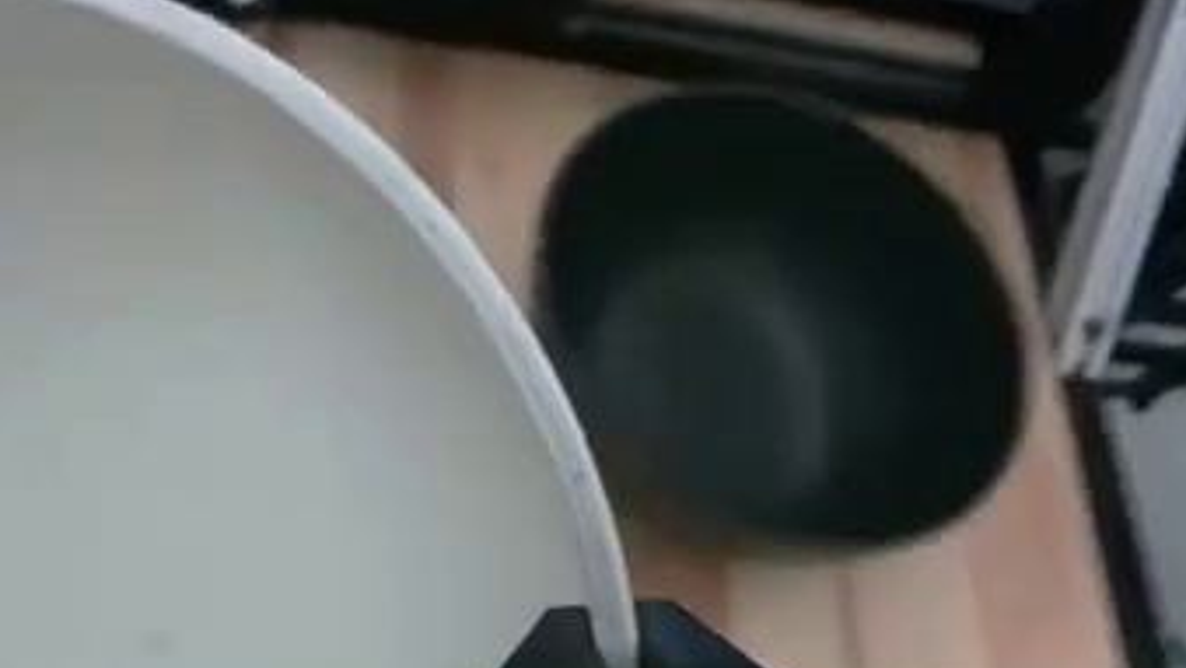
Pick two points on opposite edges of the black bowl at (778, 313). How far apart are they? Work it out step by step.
Actual span ≈ 13.9 cm
Edge pixels: (536, 302), (1014, 330)
Apparent span = √((1014 - 536)² + (330 - 302)²) = 479 px
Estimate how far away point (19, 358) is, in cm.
13.3
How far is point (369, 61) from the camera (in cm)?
40.9
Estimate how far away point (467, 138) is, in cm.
40.6
